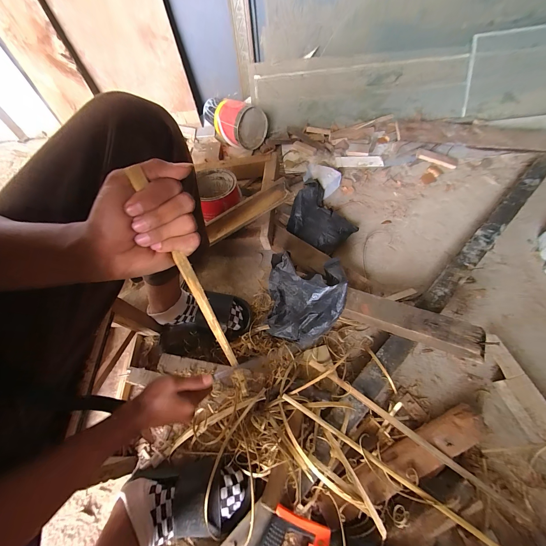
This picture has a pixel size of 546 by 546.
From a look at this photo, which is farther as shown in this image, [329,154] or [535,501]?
[329,154]

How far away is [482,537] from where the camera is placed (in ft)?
1.375

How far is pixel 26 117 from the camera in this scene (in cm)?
117.1

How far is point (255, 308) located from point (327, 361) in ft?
0.766

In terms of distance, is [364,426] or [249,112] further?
[249,112]

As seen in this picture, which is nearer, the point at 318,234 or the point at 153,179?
the point at 153,179

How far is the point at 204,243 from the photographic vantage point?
548 millimetres

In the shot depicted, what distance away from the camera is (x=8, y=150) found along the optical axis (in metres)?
1.272

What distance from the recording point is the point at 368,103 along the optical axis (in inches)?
41.39

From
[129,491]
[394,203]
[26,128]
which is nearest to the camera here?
[129,491]

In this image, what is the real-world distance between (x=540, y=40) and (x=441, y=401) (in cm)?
148.9

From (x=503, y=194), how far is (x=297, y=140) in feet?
2.504

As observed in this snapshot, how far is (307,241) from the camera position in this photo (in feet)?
2.569

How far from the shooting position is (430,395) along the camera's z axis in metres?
0.563

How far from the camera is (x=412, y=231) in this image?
80.9 centimetres

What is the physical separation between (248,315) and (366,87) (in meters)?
1.066

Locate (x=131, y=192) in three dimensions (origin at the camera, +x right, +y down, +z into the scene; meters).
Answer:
(-0.118, -0.067, 0.207)

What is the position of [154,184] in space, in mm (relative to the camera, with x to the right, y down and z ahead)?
(-101, -76, 212)

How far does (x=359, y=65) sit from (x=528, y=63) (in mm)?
715

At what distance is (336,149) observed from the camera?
3.344 ft

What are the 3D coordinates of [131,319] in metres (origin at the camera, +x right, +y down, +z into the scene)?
(-0.325, 0.108, 0.569)

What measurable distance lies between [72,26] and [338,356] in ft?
4.571

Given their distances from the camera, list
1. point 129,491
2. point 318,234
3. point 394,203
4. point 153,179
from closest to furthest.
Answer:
point 153,179
point 129,491
point 318,234
point 394,203
